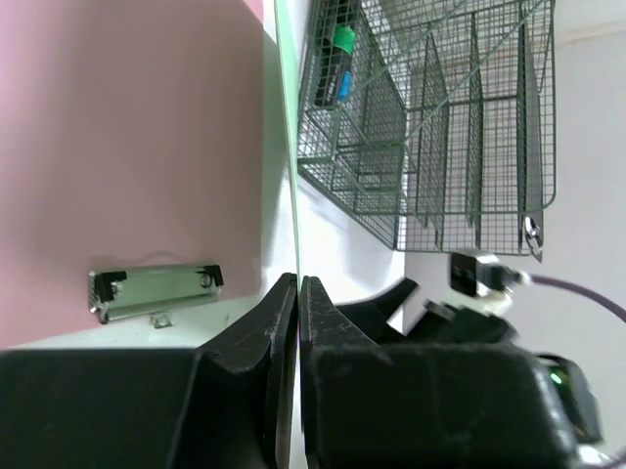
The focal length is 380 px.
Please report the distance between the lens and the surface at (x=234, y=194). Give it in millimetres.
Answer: About 306 millimetres.
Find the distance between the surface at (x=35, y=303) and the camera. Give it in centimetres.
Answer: About 18 centimetres.
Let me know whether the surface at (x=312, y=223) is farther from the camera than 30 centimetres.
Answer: Yep.
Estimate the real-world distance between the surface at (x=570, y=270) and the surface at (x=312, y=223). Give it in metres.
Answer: About 0.58 metres.
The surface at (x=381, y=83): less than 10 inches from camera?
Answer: Nope.
